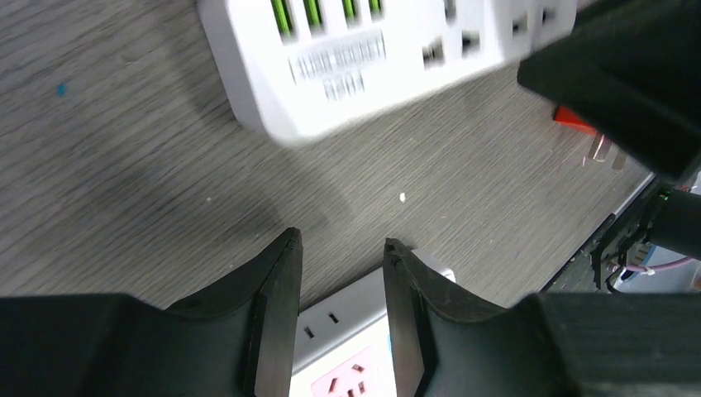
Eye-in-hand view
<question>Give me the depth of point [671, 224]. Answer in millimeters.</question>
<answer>355 mm</answer>
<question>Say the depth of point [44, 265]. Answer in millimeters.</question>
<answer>112 mm</answer>
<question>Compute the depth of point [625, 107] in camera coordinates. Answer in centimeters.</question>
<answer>13.8 cm</answer>
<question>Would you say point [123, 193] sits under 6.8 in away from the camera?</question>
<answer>yes</answer>
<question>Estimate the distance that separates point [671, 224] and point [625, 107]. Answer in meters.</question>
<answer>0.312 m</answer>
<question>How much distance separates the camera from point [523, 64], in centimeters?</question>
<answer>16.0 cm</answer>
